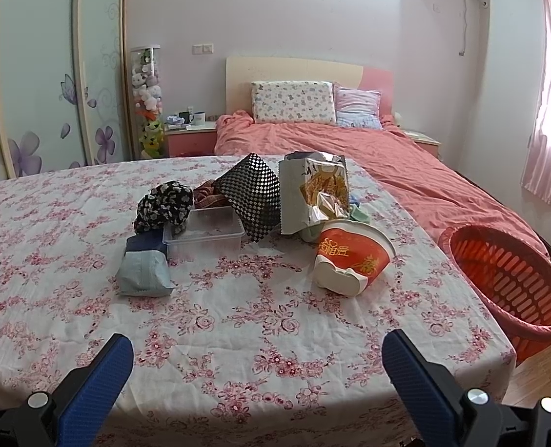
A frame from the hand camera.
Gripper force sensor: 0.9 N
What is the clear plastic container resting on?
A floral tablecloth
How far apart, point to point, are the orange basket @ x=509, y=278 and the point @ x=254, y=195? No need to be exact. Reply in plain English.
Looks like 53 centimetres.
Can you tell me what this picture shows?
A bedroom with a flower-patterned surface in front holding a clear container, a tipped cup, a shiny gold packet and some crumpled cloths, with a bed behind it.
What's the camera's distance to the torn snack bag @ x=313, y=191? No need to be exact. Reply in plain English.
It's 35 centimetres away.
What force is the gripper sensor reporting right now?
The gripper force sensor reads 0.9 N.
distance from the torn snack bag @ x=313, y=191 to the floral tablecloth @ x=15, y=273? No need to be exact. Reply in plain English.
40 centimetres or so.
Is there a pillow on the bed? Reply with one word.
Yes
